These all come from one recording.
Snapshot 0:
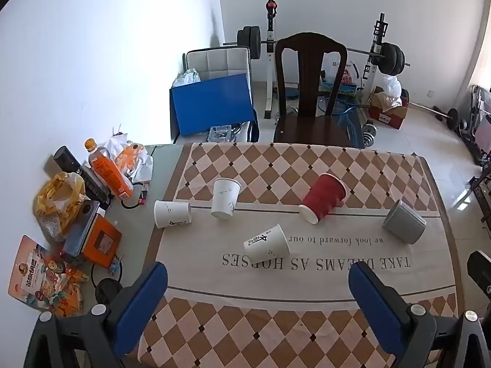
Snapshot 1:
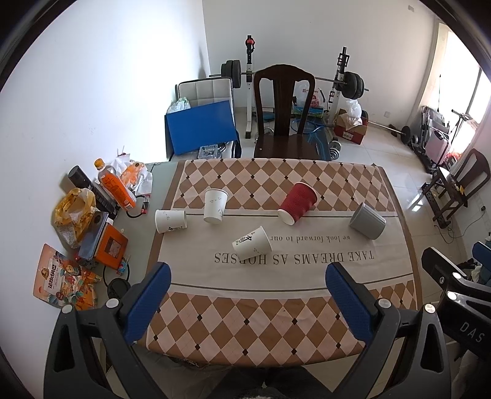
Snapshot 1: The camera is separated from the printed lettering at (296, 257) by 20.0in.
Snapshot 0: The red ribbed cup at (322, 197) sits 20.5in from the camera.
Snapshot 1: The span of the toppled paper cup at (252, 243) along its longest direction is 3.6in.
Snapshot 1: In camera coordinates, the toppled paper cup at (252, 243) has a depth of 18.6in.
